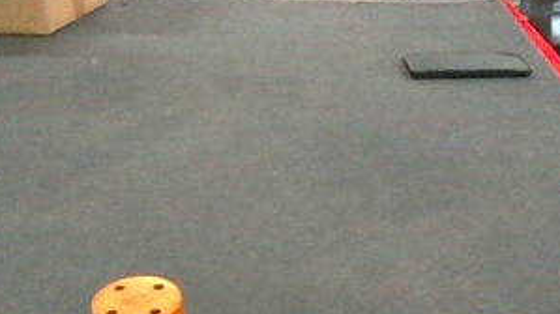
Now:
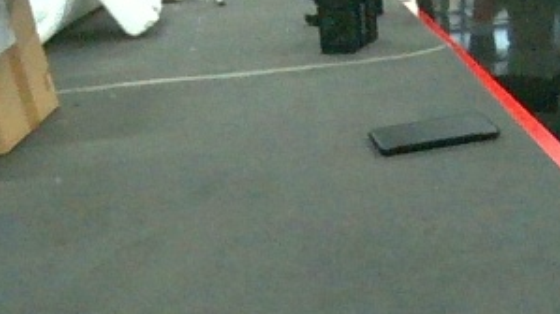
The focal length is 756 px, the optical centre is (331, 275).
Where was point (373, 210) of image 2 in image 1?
[393, 120]
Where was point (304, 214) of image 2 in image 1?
[325, 115]
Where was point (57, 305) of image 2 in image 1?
[74, 157]
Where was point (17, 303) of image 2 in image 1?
[37, 152]
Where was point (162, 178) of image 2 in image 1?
[194, 71]
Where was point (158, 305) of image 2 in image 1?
[170, 169]
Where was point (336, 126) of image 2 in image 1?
[371, 49]
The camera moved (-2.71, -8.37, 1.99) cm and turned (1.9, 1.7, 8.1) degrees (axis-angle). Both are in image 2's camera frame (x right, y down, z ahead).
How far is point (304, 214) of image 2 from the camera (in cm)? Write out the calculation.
In image 1: (325, 115)
Lens distortion: small
Without the rotation = (325, 115) rotated by (-1.9, -1.7, -8.1) degrees = (282, 145)
Disparity in y = 145 - 214 = -69 px
Pixels from centre = 145 - 275 = -130 px
Depth = (focal length × move down - pixels from centre × move ahead) / disparity = (756 × (-8.37) - (-130) × 1.99) / (-69) = (-6327.72 - (-258.7)) / (-69) = -6069.02 / (-69) = 88.0 cm
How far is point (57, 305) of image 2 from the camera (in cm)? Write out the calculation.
In image 1: (74, 157)
Lens distortion: small
Without the rotation = (74, 157) rotated by (-1.9, -1.7, -8.1) degrees = (37, 220)
Disparity in y = 220 - 305 = -85 px
Pixels from centre = 220 - 275 = -55 px
Depth = (focal length × move down - pixels from centre × move ahead) / disparity = (756 × (-8.37) - (-55) × 1.99) / (-85) = (-6327.72 - (-109.45)) / (-85) = -6218.27 / (-85) = 73.2 cm
